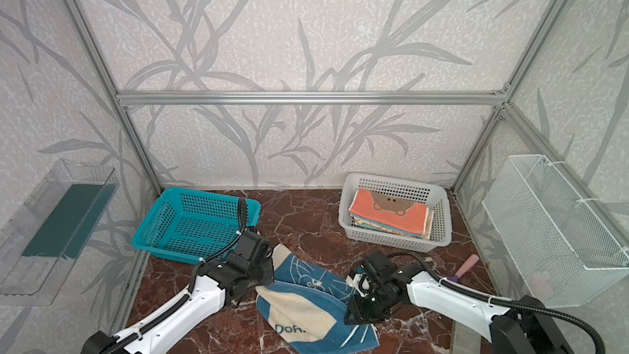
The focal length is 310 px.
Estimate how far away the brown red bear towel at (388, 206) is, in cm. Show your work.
Actual size ≈ 27.9 cm
Opposite edges: (349, 194), (428, 219)
Apparent size = sqrt((428 - 349)^2 + (219 - 194)^2) = 83 px
Depth = focal length * actual size / apparent size = 310 * 27.9 / 83 = 104.2 cm
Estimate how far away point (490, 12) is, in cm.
81.6
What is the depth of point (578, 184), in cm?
73.7
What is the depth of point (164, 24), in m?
0.831
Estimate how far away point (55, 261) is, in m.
0.593
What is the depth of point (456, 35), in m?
0.859
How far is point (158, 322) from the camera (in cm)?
47.5
